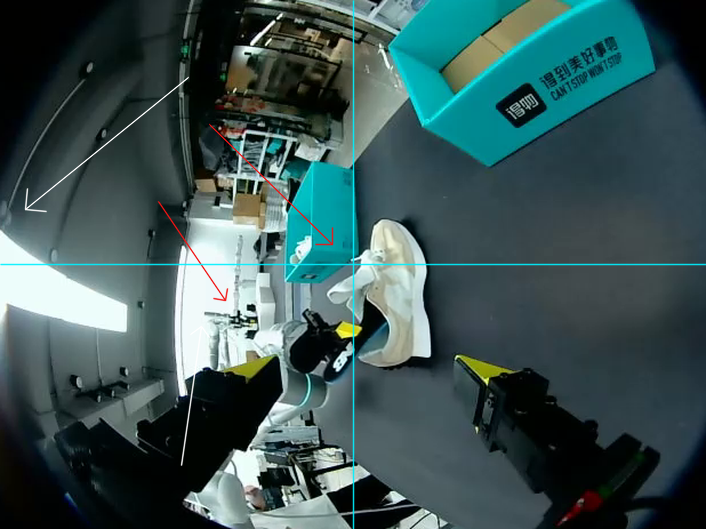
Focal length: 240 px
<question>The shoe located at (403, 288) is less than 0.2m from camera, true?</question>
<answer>no</answer>
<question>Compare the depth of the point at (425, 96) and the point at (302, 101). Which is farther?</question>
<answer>the point at (302, 101)</answer>
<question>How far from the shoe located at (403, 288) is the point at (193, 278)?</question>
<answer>5.16m</answer>
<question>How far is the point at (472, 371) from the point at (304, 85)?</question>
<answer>5.20m</answer>
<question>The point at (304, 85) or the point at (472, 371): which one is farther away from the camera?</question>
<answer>the point at (304, 85)</answer>
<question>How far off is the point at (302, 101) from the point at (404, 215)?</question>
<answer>3.70m</answer>
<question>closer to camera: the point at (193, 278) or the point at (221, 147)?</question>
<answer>the point at (221, 147)</answer>
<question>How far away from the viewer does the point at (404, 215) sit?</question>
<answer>0.49m</answer>
